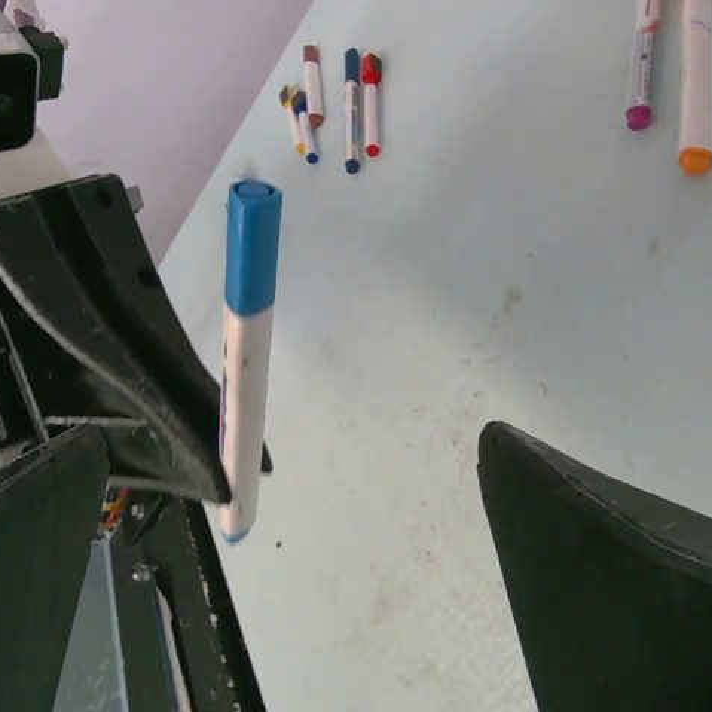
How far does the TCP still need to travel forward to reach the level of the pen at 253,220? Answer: 31 mm
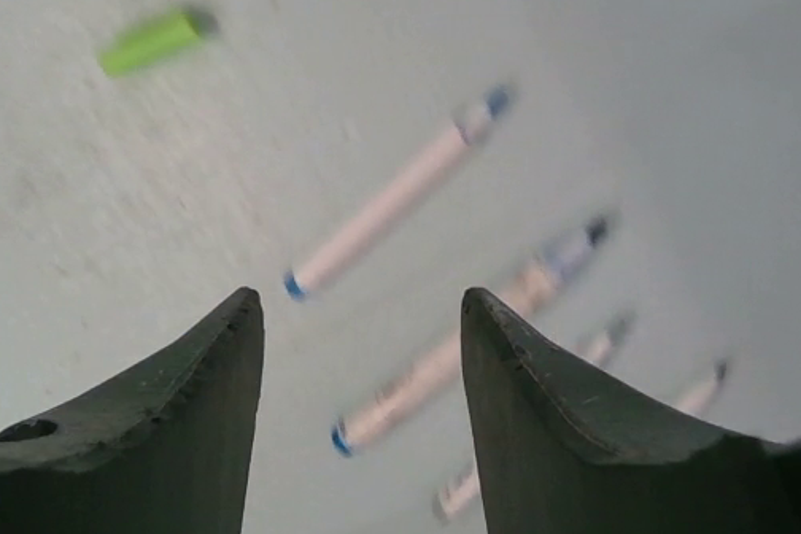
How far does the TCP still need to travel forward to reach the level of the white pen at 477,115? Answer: 103 mm
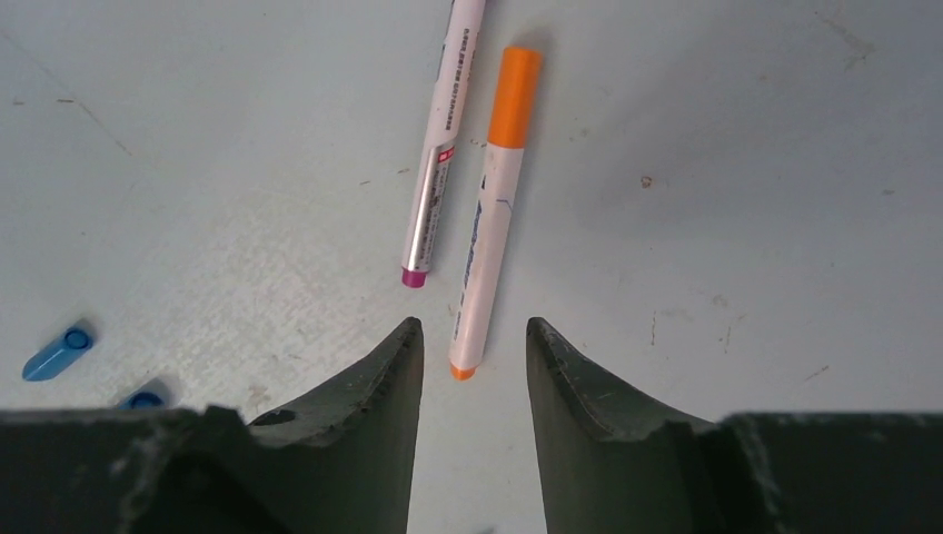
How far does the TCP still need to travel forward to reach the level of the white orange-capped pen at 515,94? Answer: 56 mm
